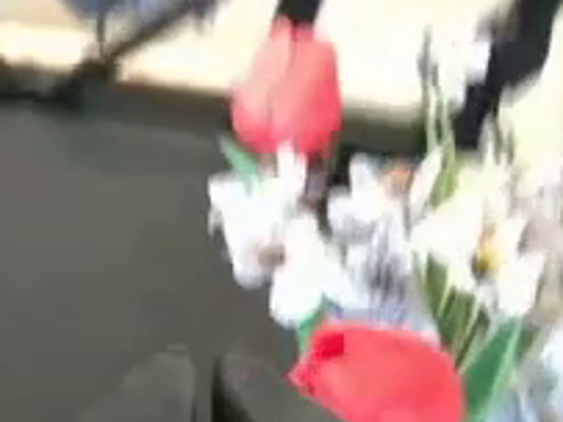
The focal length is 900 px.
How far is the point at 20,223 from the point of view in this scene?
28.03 inches

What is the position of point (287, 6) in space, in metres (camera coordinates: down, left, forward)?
(-0.203, -0.001, 0.916)

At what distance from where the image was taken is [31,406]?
1.827ft

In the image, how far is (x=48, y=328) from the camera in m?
0.621

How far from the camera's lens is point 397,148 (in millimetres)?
1056

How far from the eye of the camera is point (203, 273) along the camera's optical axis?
739 millimetres

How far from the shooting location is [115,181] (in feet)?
2.658

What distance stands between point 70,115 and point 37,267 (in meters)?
0.253

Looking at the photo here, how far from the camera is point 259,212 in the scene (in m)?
0.298

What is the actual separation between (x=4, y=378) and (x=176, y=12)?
0.462 metres

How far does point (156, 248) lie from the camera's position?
2.438ft

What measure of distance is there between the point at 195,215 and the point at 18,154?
0.171 metres

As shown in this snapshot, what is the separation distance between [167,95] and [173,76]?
5.0cm

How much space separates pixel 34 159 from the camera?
79.9 centimetres

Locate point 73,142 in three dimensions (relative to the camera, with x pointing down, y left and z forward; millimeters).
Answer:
(-65, 200, 843)

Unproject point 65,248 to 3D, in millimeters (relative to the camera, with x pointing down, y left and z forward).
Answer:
(30, 174, 703)
